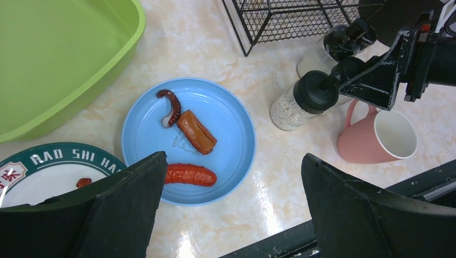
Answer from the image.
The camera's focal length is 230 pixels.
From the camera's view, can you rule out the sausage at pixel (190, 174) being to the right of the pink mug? yes
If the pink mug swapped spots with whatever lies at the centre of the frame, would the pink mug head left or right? left
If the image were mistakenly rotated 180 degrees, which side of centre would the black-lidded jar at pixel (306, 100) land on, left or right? left
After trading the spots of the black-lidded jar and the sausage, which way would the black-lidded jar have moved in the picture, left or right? left
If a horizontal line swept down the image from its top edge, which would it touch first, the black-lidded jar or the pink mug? the black-lidded jar
